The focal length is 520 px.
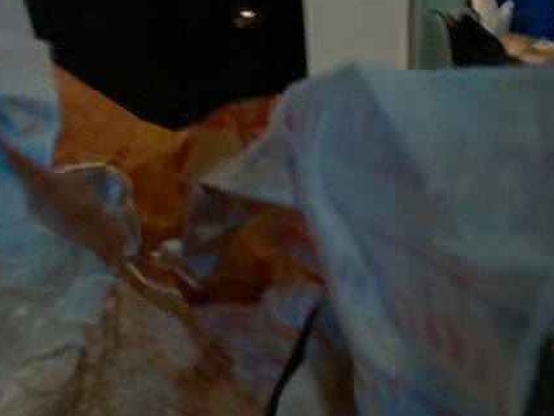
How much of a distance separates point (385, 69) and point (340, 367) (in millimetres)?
52

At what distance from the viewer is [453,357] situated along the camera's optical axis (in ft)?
0.230

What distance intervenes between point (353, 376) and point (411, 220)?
2.9cm

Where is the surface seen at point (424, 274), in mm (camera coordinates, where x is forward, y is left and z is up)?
(74, -21, -10)

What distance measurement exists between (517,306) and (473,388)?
0.043ft

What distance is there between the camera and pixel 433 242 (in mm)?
73

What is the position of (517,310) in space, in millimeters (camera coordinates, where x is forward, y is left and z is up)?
(64, -31, -13)

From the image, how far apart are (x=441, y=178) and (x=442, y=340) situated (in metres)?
0.023

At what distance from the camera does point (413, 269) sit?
0.247 ft

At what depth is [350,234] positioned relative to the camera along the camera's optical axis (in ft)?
0.276

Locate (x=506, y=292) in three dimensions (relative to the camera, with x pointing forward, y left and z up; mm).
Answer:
(65, -29, -11)

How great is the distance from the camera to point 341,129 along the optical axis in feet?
0.279

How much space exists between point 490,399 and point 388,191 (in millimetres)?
33

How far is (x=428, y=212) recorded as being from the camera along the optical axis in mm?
75

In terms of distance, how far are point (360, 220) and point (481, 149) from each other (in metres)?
0.021

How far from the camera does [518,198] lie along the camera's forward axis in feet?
0.223

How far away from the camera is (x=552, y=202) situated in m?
0.066

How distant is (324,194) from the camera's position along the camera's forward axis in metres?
0.088
